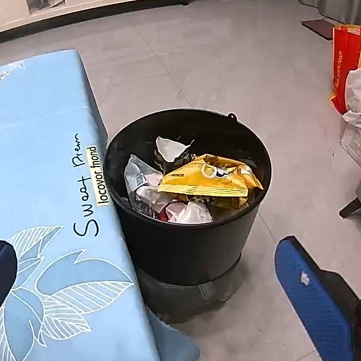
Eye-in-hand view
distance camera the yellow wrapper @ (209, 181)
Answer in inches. ~14.7 in
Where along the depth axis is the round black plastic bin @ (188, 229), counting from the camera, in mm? ~329 mm
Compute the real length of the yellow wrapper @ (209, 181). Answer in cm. ~11.7 cm
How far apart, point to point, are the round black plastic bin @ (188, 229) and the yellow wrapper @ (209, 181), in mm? ~72 mm
